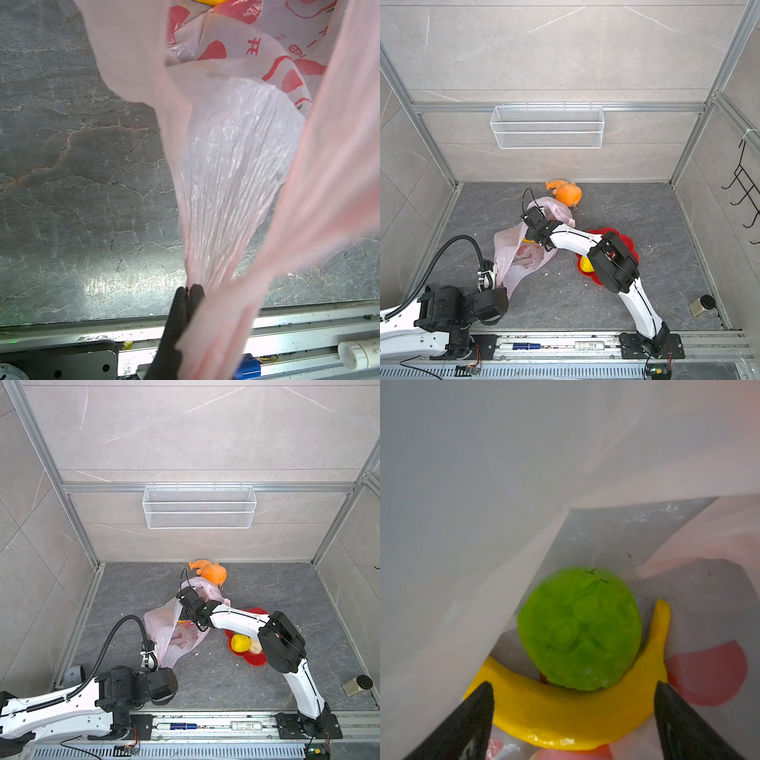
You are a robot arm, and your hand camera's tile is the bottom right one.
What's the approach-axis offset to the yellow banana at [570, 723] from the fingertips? 1.9 cm
